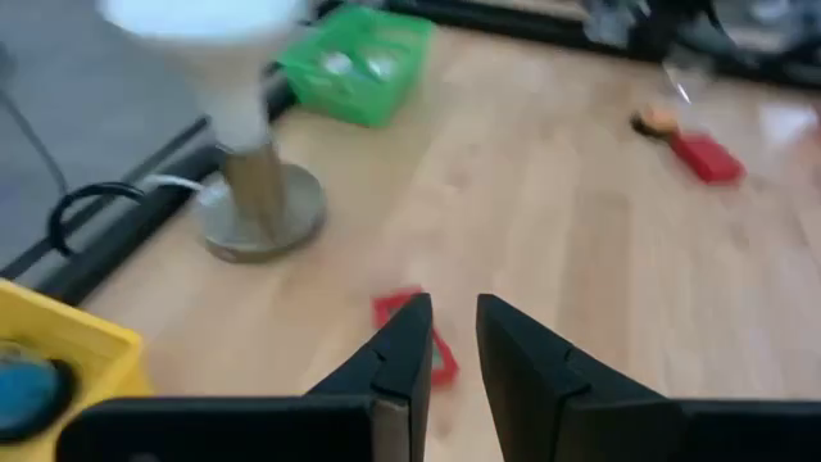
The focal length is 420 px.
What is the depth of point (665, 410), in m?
0.038
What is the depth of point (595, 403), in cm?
5.6
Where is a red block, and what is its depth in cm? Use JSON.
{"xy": [706, 155], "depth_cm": 38.4}
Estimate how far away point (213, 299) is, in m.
0.281
